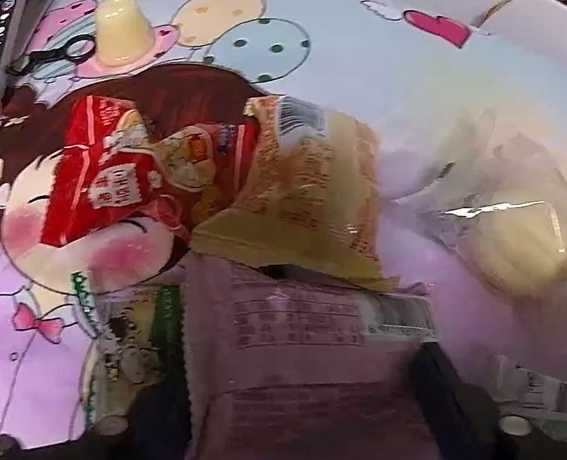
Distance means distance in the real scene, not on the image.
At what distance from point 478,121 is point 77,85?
9.36 inches

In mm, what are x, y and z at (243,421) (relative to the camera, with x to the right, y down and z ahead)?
(-11, 48, 91)

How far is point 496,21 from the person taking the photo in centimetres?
27.9

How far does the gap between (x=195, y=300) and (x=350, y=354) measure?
4.5 cm

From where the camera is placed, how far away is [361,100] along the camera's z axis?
0.20 metres

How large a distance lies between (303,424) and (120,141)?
0.11 m

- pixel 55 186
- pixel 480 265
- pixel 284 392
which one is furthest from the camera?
pixel 480 265

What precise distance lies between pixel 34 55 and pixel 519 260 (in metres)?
0.29

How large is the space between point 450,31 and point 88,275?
0.913 feet

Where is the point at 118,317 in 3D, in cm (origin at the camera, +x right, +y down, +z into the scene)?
(-5.7, 2.9, 12.5)

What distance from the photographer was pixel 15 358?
0.13m

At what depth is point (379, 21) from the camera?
0.24m

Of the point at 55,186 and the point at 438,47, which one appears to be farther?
the point at 438,47

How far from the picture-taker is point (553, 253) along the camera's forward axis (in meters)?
0.14

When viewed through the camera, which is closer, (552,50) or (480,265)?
(480,265)

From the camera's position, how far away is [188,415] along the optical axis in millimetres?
88

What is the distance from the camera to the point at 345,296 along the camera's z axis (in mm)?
113

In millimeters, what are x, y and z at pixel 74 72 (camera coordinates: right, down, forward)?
(-129, -97, 204)

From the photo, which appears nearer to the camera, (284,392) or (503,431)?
(503,431)

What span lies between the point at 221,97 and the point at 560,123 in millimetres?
228

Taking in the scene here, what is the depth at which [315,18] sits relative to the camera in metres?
0.23

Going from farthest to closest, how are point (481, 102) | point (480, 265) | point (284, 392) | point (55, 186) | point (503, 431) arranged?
point (481, 102) > point (480, 265) > point (55, 186) > point (284, 392) > point (503, 431)

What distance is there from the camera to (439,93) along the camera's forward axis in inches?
8.43
